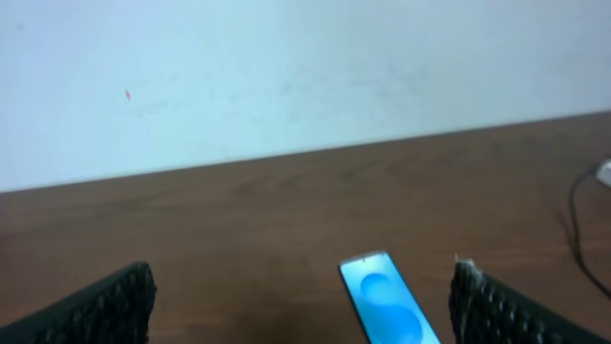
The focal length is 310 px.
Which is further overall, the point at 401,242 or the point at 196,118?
the point at 196,118

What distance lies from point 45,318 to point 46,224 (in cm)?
61.2

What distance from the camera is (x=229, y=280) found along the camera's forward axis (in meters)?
0.421

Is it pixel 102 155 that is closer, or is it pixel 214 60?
pixel 214 60

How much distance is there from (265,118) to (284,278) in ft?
1.036

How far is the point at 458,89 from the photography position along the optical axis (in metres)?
0.651

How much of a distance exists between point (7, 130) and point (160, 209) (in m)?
0.301

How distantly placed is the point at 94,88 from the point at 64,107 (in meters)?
0.067

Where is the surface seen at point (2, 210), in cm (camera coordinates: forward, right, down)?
(56.0, -55.7, 7.0)

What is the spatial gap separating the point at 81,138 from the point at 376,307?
58.1 centimetres

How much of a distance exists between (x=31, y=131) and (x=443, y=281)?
716 millimetres

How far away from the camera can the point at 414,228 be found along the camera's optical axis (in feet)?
1.576

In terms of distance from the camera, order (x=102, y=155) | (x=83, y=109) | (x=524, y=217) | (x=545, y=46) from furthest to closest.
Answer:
1. (x=545, y=46)
2. (x=102, y=155)
3. (x=83, y=109)
4. (x=524, y=217)

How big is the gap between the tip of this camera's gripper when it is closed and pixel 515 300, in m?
0.055

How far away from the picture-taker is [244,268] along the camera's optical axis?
43.4cm

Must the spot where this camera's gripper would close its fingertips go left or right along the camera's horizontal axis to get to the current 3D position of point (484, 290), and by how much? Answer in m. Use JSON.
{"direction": "right", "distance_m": 0.048}

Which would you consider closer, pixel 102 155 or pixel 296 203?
pixel 296 203

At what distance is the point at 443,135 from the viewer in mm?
698

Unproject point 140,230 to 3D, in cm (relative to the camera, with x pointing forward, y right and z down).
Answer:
(50.3, -27.3, 9.5)

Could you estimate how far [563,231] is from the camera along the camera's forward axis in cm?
46.0

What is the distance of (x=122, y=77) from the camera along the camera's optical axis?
520mm

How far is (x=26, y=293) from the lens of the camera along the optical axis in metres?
0.418

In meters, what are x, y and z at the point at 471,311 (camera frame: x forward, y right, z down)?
(0.088, 0.047, 0.040)

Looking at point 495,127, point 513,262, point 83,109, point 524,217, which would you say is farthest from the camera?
point 495,127

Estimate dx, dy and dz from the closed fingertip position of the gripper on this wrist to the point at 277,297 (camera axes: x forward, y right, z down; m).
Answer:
(0.301, -0.038, 0.127)

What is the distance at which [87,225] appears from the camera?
1.698 feet

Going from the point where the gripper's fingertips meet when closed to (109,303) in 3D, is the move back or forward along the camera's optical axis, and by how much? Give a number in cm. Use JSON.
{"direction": "back", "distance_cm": 2.0}
